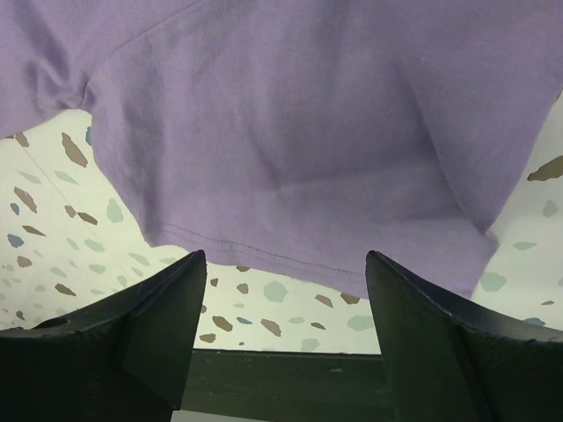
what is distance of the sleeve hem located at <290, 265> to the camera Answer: 203 millimeters
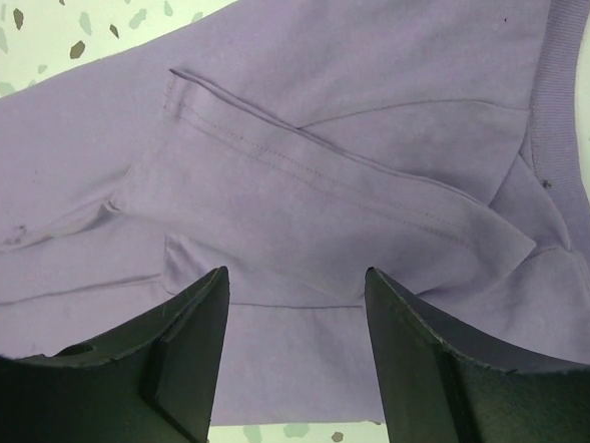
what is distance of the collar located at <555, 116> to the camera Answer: 172 millimeters
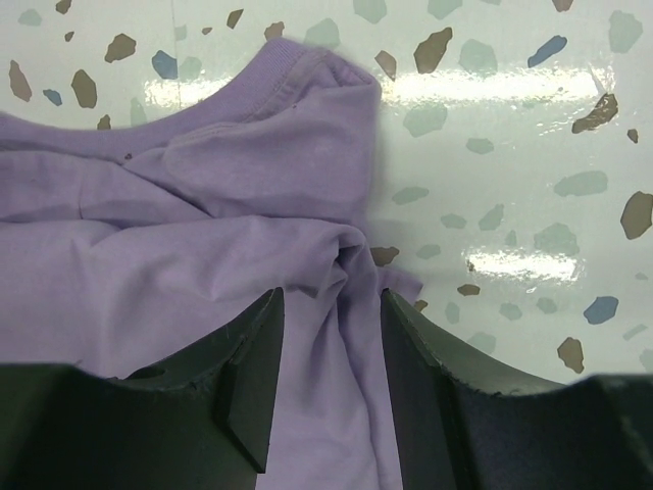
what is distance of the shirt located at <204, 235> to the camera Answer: 173 millimeters
